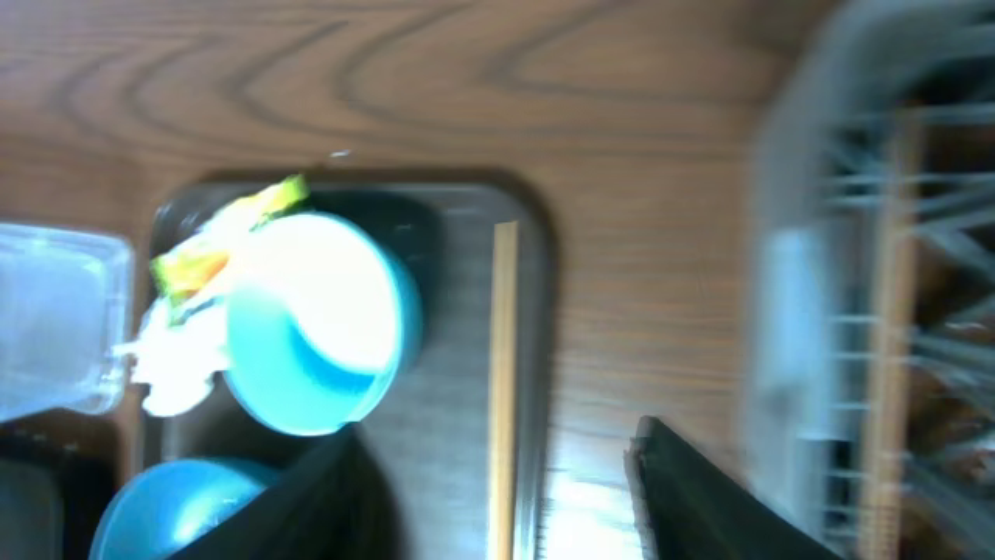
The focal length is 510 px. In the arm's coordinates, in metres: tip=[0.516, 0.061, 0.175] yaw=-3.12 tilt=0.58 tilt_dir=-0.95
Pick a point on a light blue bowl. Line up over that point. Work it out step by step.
Light blue bowl: at (188, 492)
Where the gripper would land: (612, 358)
Error right in the picture ≈ -0.288 m
Error up in the picture ≈ -0.108 m
Picture right, in the arm's axes = (cos(yaw), sin(yaw)) = (cos(-3.12), sin(-3.12)) = (-1.000, -0.022)
Picture up, in the arm's axes = (-sin(yaw), cos(yaw)) = (0.022, -1.000)
Move = error right × picture right + error up × picture up = -0.288 × (-1.000, -0.022) + (-0.108) × (0.022, -1.000) = (0.286, 0.114) m
Goal = tip + move = (0.516, 0.061) + (0.286, 0.114) = (0.802, 0.175) m
Length of the move = √(0.286² + 0.114²) = 0.308 m
Lined up already (within 0.02 m)? 0.308 ≥ 0.02, so no
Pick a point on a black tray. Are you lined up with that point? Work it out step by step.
Black tray: at (429, 212)
Where the gripper would land: (612, 358)
Error right in the picture ≈ -0.105 m
Error up in the picture ≈ 0.081 m
Picture right, in the arm's axes = (cos(yaw), sin(yaw)) = (cos(-3.12), sin(-3.12)) = (-1.000, -0.022)
Picture up, in the arm's axes = (-sin(yaw), cos(yaw)) = (0.022, -1.000)
Move = error right × picture right + error up × picture up = -0.105 × (-1.000, -0.022) + 0.081 × (0.022, -1.000) = (0.107, -0.079) m
Goal = tip + move = (0.516, 0.061) + (0.107, -0.079) = (0.623, -0.018) m
Length of the move = √(0.107² + (-0.079)²) = 0.133 m
Lined up (within 0.02 m)? 0.133 ≥ 0.02, so no
